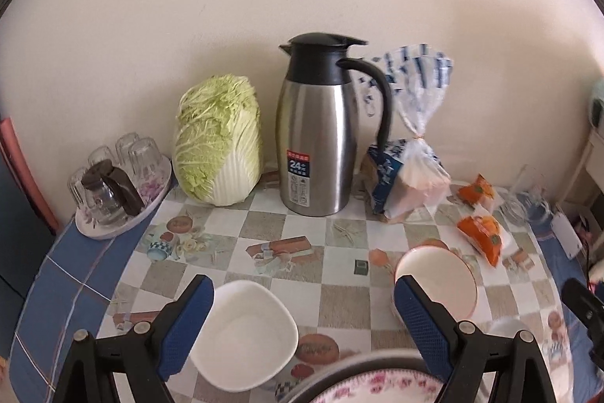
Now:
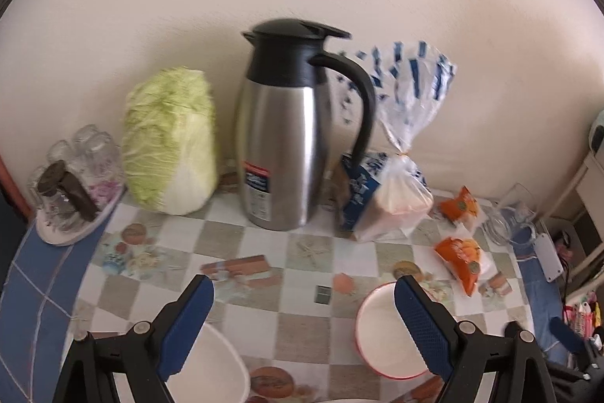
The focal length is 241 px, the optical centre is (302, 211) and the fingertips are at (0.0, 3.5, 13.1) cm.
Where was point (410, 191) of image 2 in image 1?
[429, 169]
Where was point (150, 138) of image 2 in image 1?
[206, 129]
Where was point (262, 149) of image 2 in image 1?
[302, 138]
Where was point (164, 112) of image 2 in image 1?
[219, 107]
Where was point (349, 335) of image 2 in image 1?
[387, 302]
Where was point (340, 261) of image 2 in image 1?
[373, 239]
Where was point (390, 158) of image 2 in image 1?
[409, 142]
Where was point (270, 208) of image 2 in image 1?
[309, 193]
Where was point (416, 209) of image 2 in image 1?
[436, 184]
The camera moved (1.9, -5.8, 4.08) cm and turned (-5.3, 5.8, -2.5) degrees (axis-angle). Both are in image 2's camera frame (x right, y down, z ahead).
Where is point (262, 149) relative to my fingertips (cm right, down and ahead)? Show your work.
In image 1: (302, 138)
Lens distortion: small
With the camera's turn undone = (302, 138) rotated by (5.3, -5.8, 2.5) degrees = (281, 112)
Parallax in y = 112 - 149 = -37 px
Pixels from centre = 112 - 211 = -99 px
Depth = (focal length · move down - pixels from centre · move ahead) / parallax = (241 · (-5.8) - (-99) · 4.08) / (-37) = (-1397.8 - (-403.92)) / (-37) = -993.88 / (-37) = 26.9 cm
Right of the camera ≈ -4.6 cm
Down from the camera ≈ -7.1 cm
From the fingertips = (right, down, depth) - fingertips = (-4.6, -7.1, 26.9) - (0.0, 3.5, 13.1) = (-4.6, -10.6, 13.8) cm
If I closed now, would that point be between the fingertips? no
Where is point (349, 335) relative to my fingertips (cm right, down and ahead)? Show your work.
In image 1: (387, 302)
Lens distortion: too large to triangulate
Depth ≈ 26.9 cm
Right of the camera ≈ 5.9 cm
Down from the camera ≈ 15.5 cm
From the fingertips = (right, down, depth) - fingertips = (5.9, 15.5, 26.9) - (0.0, 3.5, 13.1) = (5.9, 12.0, 13.8) cm
If I closed now, would that point be between the fingertips? no
